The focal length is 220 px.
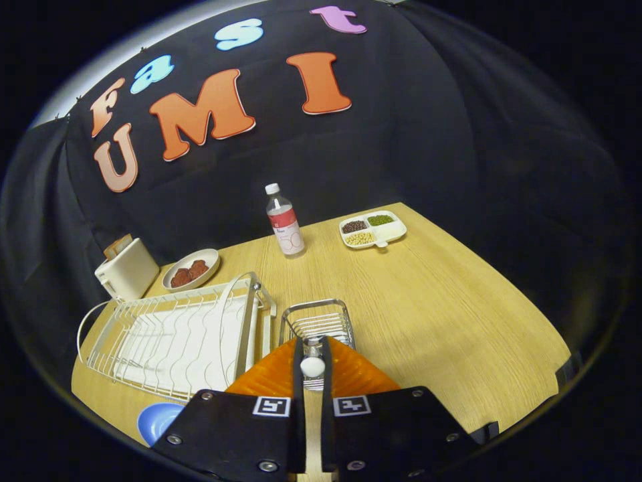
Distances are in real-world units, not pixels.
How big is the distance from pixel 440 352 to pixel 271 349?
0.216 metres

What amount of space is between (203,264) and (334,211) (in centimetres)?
44.2

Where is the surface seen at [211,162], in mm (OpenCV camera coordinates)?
(-341, -290, 590)

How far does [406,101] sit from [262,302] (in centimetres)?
75.3

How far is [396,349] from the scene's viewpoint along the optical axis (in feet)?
0.719

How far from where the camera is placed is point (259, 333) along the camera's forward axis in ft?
0.965

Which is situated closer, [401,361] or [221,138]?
[401,361]

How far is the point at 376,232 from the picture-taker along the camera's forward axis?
1.564ft

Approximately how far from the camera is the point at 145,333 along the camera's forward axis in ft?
1.014

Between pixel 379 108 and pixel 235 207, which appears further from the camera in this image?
pixel 235 207

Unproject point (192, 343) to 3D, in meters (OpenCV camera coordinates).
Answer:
(-0.217, 0.198, 0.285)

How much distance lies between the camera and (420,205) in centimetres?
69.9

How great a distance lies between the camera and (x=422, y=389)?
0.062 meters

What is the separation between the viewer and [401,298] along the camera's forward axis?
0.299 meters

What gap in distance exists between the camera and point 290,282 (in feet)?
1.336

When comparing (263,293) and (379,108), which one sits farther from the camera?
(379,108)

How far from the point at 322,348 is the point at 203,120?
74.1 centimetres

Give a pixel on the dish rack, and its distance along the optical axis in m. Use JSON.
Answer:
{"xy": [177, 341], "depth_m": 0.290}
